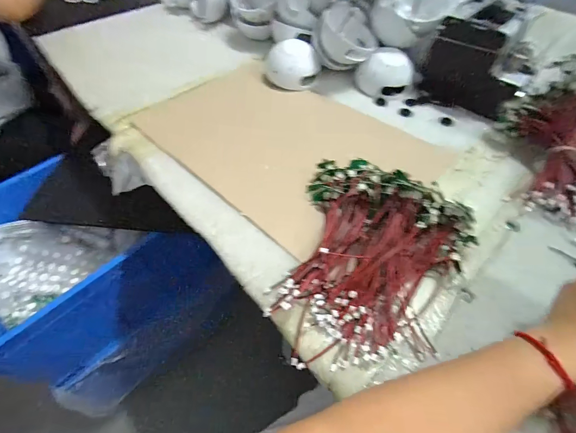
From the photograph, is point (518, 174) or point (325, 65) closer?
point (518, 174)

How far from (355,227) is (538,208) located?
26.4 centimetres

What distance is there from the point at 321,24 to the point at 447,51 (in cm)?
23.8

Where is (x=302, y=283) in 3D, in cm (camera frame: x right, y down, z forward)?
(1.7, 8.1, 37.1)

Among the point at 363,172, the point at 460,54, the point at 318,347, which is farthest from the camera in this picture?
the point at 460,54

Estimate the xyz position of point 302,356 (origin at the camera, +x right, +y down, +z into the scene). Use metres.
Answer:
(0.016, 0.154, 0.341)

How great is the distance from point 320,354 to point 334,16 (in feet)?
1.862

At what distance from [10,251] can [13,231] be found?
0.201 ft

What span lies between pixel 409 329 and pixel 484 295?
12.4 cm

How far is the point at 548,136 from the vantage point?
1.589 ft

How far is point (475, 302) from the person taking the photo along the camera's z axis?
1.251ft

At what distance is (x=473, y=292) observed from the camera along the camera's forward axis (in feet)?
1.277

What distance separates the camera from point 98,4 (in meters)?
0.869

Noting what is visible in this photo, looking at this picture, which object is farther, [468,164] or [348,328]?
[468,164]

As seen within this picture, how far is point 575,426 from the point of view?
0.286m

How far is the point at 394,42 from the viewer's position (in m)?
0.592

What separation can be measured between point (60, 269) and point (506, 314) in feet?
3.047

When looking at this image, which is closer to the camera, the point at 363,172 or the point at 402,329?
the point at 402,329

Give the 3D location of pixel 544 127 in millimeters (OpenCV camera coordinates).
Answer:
(407, -142, 489)

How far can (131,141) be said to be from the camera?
531mm

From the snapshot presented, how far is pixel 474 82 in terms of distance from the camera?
550mm

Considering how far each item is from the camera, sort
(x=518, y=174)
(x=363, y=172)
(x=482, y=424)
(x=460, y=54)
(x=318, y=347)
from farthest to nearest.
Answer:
(x=460, y=54) → (x=518, y=174) → (x=363, y=172) → (x=318, y=347) → (x=482, y=424)

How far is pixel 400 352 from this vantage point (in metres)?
0.336
